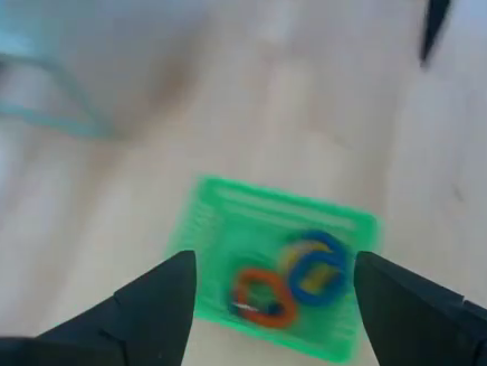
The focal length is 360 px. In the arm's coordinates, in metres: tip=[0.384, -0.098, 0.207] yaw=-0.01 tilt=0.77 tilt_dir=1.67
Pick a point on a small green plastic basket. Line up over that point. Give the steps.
Small green plastic basket: pixel (244, 218)
Spot straight below the gripper: (279, 330)
Offset right in the picture ≈ -0.030 m
Offset up in the picture ≈ 0.103 m
Picture right, in the arm's axes = (cos(yaw), sin(yaw)) = (cos(-0.01), sin(-0.01)) = (1.000, -0.010)
Picture up, in the arm's axes = (-sin(yaw), cos(yaw)) = (0.010, 1.000)
Move = offset right × picture right + offset up × picture up = -0.030 × (1.000, -0.010) + 0.103 × (0.010, 1.000) = (-0.029, 0.103) m
New position = tip + move = (0.384, -0.098) + (-0.029, 0.103) = (0.355, 0.005) m
Distance to move = √((-0.029)² + 0.103²) = 0.107 m
Lined up before moving (within 0.02 m)? 0.107 ≥ 0.02, so no
